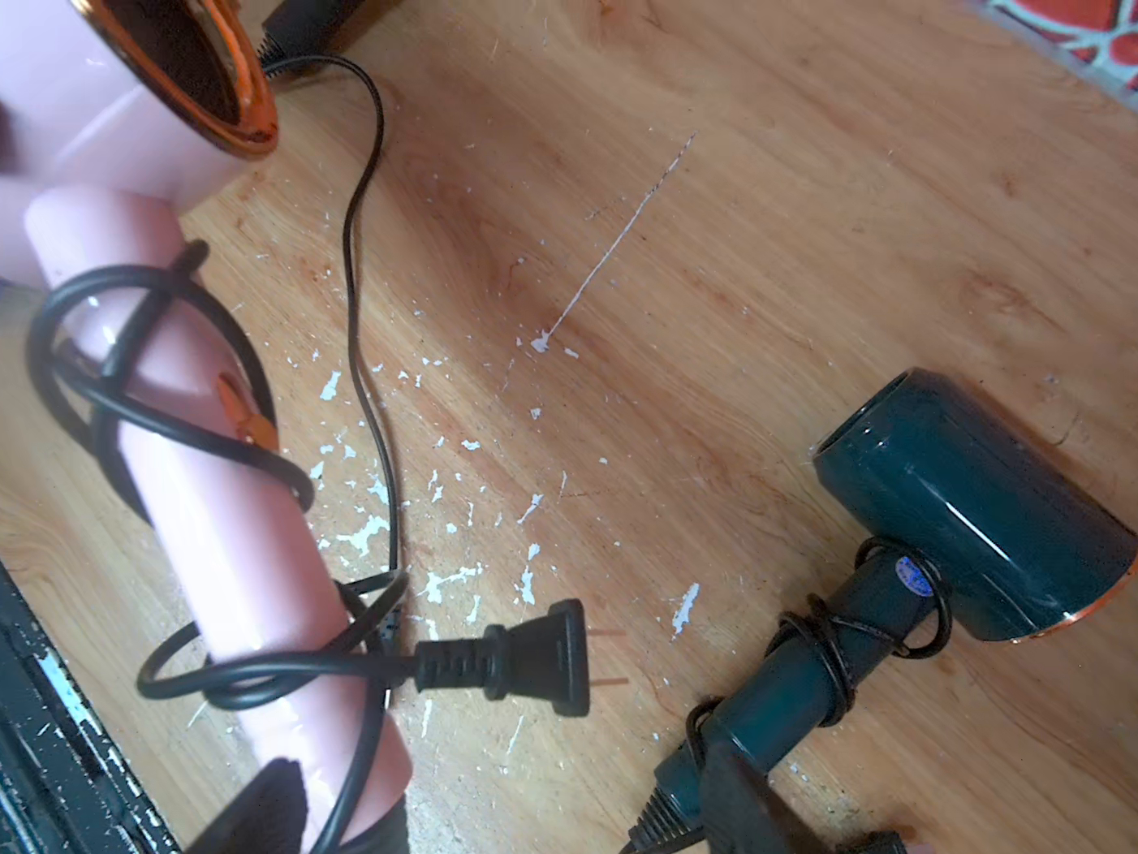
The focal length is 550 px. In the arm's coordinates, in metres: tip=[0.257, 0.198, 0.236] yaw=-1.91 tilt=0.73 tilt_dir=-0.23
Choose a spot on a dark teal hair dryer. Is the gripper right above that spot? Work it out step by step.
Dark teal hair dryer: pixel (966, 522)
Where the gripper would land: (547, 678)
Gap right in the image: about 0.191 m
Gap up in the image: about 0.069 m
Image right, in the arm's axes = (cos(yaw), sin(yaw)) = (cos(-1.91), sin(-1.91)) = (-0.333, -0.943)
Image up, in the arm's axes = (-sin(yaw), cos(yaw)) = (0.943, -0.333)
Move = gap right * image right + gap up * image up = 0.191 * (-0.333, -0.943) + 0.069 * (0.943, -0.333) = (0.001, -0.203) m
Goal = tip + move = (0.257, 0.198) + (0.001, -0.203) = (0.258, -0.005) m
Length of the move = sqrt(0.001^2 + (-0.203)^2) = 0.203 m
Lined up (within 0.02 m)? 0.203 >= 0.02, so no
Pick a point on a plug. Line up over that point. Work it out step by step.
Plug: pixel (528, 658)
Where the gripper would land: (547, 678)
Gap right in the image: about 0.001 m
Gap up in the image: about 0.018 m
Image right, in the arm's axes = (cos(yaw), sin(yaw)) = (cos(-1.91), sin(-1.91)) = (-0.333, -0.943)
Image up, in the arm's axes = (-sin(yaw), cos(yaw)) = (0.943, -0.333)
Move = gap right * image right + gap up * image up = 0.001 * (-0.333, -0.943) + 0.018 * (0.943, -0.333) = (0.017, -0.007) m
Goal = tip + move = (0.257, 0.198) + (0.017, -0.007) = (0.274, 0.191) m
Length of the move = sqrt(0.017^2 + (-0.007)^2) = 0.018 m
Lined up to begin with (within 0.02 m)? 0.018 < 0.02, so yes
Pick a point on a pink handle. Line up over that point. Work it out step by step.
Pink handle: pixel (225, 522)
Where the gripper would land: (547, 678)
Gap right in the image: about -0.071 m
Gap up in the image: about 0.047 m
Image right, in the arm's axes = (cos(yaw), sin(yaw)) = (cos(-1.91), sin(-1.91)) = (-0.333, -0.943)
Image up, in the arm's axes = (-sin(yaw), cos(yaw)) = (0.943, -0.333)
Move = gap right * image right + gap up * image up = -0.071 * (-0.333, -0.943) + 0.047 * (0.943, -0.333) = (0.068, 0.051) m
Goal = tip + move = (0.257, 0.198) + (0.068, 0.051) = (0.325, 0.249) m
Length of the move = sqrt(0.068^2 + 0.051^2) = 0.085 m
Lined up to begin with (within 0.02 m)? 0.085 >= 0.02, so no
